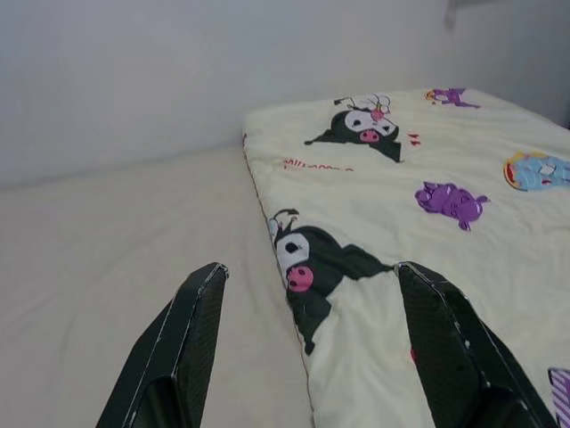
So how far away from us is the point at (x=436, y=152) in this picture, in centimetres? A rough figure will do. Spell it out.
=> Seventy-five centimetres
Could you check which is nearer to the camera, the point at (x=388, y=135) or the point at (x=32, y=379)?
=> The point at (x=32, y=379)
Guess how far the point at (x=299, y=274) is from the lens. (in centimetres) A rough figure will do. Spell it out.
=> Fifty-three centimetres
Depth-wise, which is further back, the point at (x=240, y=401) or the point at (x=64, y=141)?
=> The point at (x=64, y=141)
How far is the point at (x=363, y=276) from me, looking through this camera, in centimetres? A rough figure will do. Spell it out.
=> Fifty-one centimetres
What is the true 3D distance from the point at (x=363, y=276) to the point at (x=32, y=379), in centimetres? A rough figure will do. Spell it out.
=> Forty-eight centimetres
